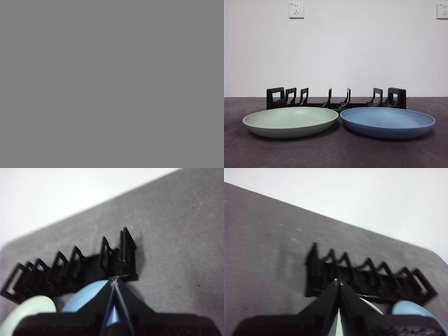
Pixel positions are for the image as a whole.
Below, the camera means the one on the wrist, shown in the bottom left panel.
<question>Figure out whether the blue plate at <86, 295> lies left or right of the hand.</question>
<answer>It's left for the blue plate at <86, 295>.</answer>
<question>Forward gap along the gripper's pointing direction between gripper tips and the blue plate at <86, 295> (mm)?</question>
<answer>The blue plate at <86, 295>: 218 mm.</answer>
